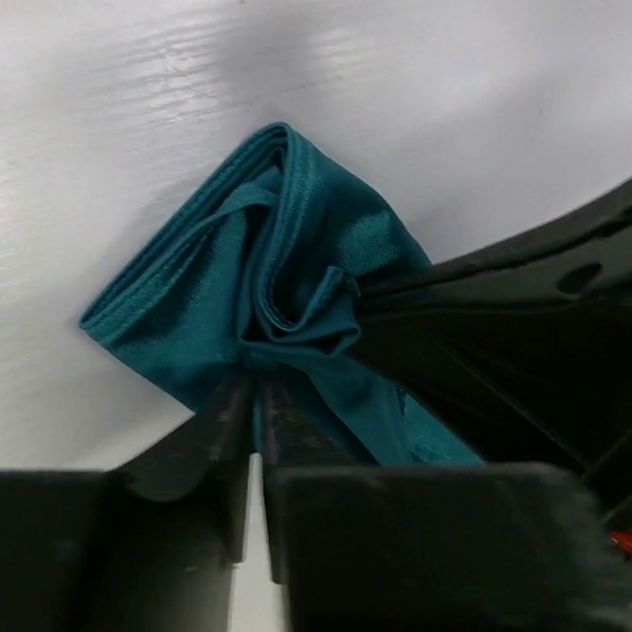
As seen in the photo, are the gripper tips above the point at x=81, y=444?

Yes.

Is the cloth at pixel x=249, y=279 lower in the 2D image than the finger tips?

No.

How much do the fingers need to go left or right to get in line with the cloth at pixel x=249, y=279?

That's 0.2 cm to the left.

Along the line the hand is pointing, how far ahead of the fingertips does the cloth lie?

Approx. 2.1 cm.

